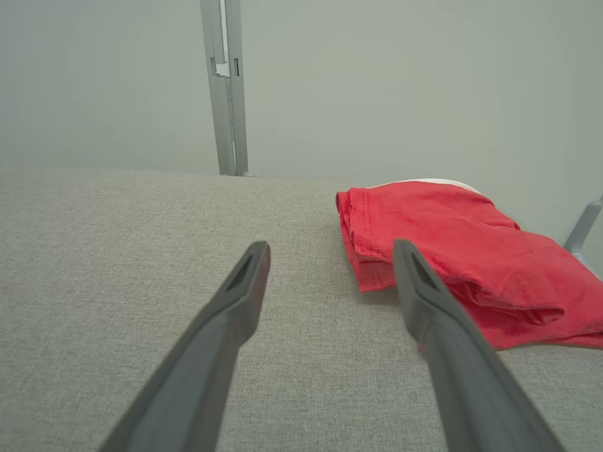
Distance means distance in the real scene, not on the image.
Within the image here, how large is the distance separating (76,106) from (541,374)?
0.884 meters

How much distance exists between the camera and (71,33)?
0.597m

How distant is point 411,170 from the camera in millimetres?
728

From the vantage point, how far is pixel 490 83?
24.38 inches

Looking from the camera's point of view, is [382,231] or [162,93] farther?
[162,93]

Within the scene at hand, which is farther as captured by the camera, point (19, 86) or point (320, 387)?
point (19, 86)

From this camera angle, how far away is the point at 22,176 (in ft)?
1.347

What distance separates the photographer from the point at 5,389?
18.5cm

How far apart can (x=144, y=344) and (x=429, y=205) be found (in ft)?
0.805

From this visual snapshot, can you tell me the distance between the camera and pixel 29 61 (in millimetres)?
626

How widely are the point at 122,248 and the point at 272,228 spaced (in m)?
0.141

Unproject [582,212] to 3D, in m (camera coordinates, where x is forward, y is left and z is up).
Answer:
(0.771, -0.756, 0.036)

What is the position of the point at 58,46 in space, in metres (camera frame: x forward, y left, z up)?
(0.609, 0.478, 0.354)

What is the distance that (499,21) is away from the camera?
1.844ft

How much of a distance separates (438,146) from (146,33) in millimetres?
649

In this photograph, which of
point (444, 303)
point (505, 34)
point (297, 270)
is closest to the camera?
point (444, 303)

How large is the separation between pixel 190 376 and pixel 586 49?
884 mm

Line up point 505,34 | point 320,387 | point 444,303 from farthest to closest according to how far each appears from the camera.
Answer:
point 505,34, point 320,387, point 444,303

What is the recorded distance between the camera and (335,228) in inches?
13.39

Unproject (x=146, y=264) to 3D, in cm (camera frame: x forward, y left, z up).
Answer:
(27.5, 13.4, -3.4)

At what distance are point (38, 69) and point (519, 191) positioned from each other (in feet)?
3.678

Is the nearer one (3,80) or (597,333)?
(597,333)

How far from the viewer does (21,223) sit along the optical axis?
321 mm
